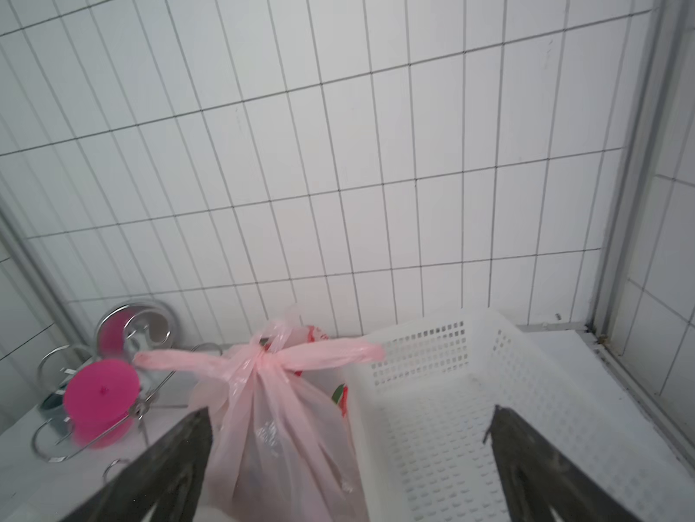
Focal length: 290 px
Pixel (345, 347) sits 29.7 cm from the camera.
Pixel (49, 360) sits 70.6 cm from the camera.
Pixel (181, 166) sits 55.1 cm from the camera.
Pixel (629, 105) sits 40.9 cm from the camera.
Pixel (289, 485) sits 30.4 cm from the camera.
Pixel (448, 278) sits 55.5 cm from the camera.
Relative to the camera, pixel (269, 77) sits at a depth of 46.7 cm.
